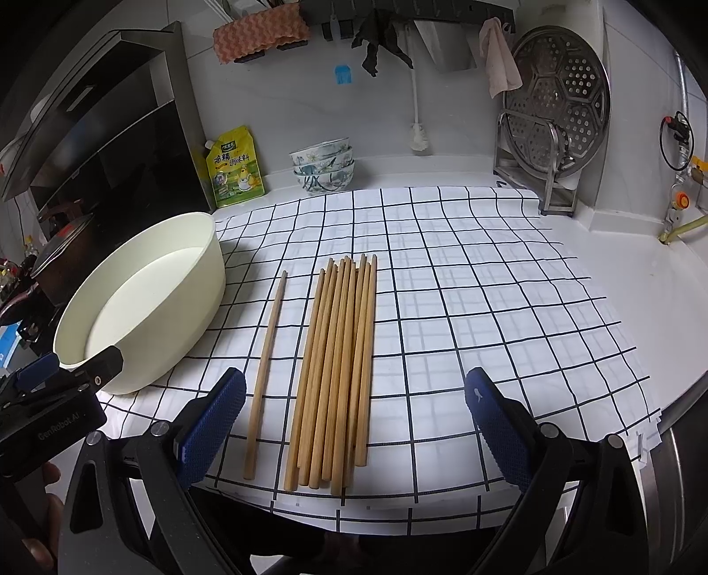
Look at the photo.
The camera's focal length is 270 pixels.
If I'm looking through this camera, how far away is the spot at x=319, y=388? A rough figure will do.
About 0.21 meters from the camera.

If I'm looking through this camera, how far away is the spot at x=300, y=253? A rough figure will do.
About 0.36 meters from the camera.

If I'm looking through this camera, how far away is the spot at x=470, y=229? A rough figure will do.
About 0.36 meters from the camera.

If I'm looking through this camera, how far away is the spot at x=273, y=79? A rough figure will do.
About 0.41 meters from the camera.

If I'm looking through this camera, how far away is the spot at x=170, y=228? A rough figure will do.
About 0.36 meters from the camera.

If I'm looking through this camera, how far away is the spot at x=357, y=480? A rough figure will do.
About 0.15 meters from the camera.

